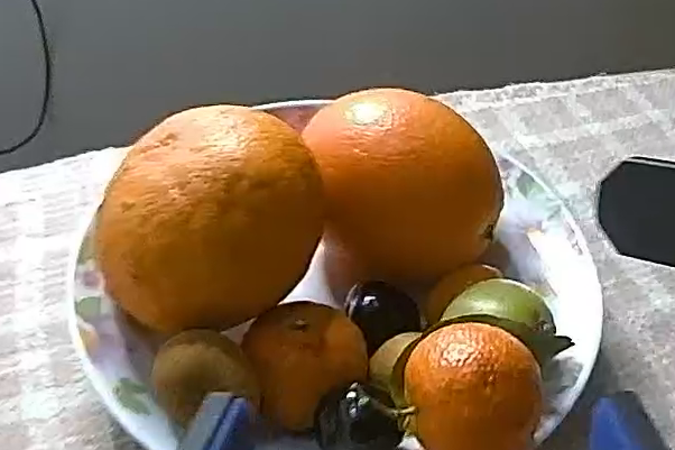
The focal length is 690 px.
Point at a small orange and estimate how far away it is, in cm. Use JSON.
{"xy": [470, 374], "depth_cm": 16.2}
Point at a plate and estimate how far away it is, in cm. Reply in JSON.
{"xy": [538, 247], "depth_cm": 25.0}
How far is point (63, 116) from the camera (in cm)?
55.6
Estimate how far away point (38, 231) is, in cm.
25.5
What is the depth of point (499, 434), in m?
0.163
